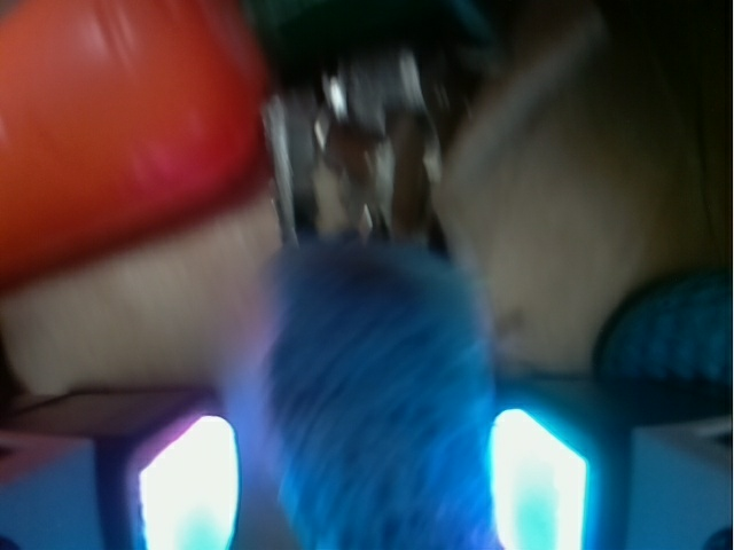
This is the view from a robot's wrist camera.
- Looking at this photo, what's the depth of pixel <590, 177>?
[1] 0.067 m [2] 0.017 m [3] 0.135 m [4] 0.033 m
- [1] 0.067 m
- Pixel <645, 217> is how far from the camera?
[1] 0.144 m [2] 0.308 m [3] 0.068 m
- [3] 0.068 m
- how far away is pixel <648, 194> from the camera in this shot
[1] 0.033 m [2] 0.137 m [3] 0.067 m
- [3] 0.067 m
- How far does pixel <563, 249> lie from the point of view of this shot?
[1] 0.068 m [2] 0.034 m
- [1] 0.068 m
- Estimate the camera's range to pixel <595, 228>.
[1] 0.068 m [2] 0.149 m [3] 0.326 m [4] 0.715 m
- [1] 0.068 m
